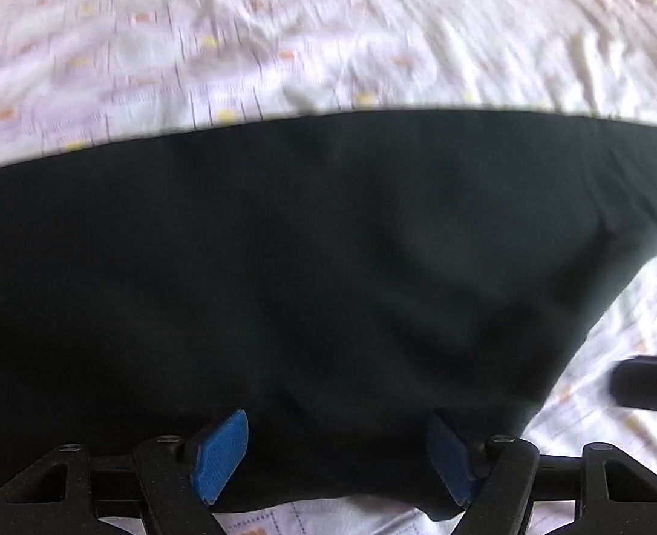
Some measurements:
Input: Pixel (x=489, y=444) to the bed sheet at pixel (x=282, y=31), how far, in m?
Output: 0.29 meters
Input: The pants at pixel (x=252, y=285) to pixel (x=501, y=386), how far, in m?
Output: 0.12 meters
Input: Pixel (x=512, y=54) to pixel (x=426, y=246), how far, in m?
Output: 0.27 meters
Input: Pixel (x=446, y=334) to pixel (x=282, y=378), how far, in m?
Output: 0.08 meters
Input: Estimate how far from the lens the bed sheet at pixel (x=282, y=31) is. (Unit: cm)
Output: 28 centimeters
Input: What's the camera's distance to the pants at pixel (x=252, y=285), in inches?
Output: 7 inches
